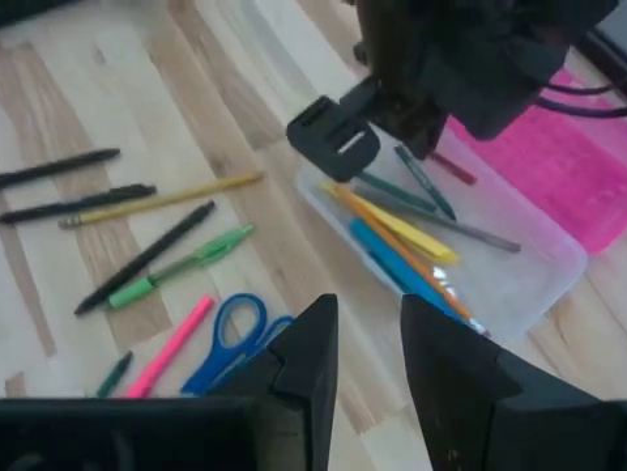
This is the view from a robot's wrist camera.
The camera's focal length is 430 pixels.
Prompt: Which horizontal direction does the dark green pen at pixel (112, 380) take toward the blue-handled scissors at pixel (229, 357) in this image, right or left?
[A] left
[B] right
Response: [B]

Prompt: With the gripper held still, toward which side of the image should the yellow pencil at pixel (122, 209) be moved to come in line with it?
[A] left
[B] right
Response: [B]

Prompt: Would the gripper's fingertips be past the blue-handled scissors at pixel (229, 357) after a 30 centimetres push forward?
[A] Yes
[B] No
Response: [A]

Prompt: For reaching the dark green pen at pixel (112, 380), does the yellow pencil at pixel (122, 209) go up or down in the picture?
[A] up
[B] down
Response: [B]

